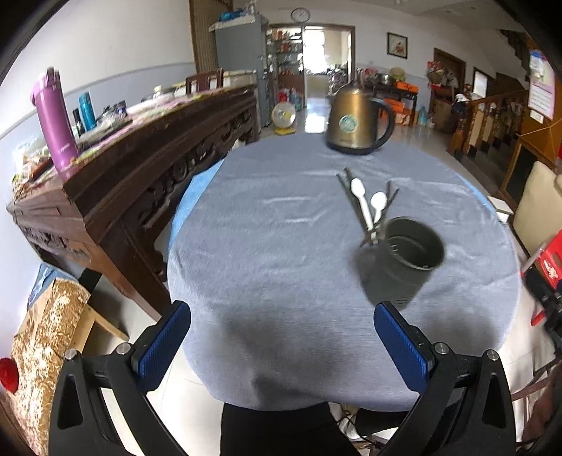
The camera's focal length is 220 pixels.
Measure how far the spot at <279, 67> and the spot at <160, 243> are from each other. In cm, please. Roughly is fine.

470 cm.

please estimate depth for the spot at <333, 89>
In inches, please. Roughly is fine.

152 in.

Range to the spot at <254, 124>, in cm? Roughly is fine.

97 cm.

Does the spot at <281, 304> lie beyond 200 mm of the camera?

Yes.

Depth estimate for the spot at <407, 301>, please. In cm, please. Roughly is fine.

23 cm.

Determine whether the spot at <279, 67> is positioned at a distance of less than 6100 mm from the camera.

Yes.

